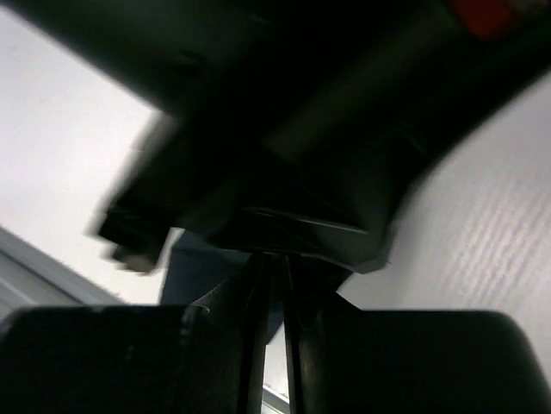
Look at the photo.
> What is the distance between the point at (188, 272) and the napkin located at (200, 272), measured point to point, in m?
The distance is about 0.008 metres.
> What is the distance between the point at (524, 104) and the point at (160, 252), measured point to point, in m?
The distance is about 0.140 metres.
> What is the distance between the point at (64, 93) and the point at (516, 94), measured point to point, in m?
The distance is about 0.245 metres.
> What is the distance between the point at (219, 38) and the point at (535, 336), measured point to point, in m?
The distance is about 0.164 metres.
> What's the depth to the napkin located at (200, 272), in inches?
Somewhere near 7.3 inches.
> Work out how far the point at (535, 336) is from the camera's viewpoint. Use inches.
5.3 inches, roughly.
